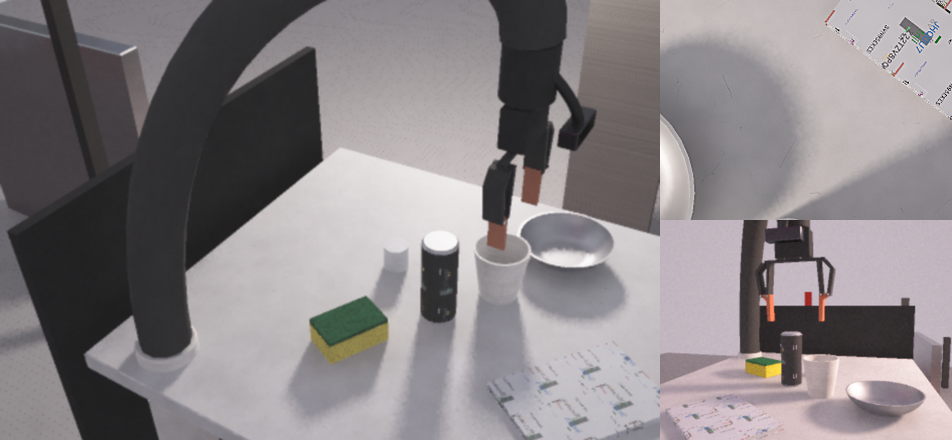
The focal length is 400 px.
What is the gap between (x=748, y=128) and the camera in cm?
32.5

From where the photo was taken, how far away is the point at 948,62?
29.9 centimetres

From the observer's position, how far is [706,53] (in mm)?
332

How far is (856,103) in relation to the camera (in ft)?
1.03

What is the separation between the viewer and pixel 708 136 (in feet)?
1.08

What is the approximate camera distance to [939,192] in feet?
1.00

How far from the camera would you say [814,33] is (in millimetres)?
322

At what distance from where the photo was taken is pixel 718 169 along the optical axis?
0.33m
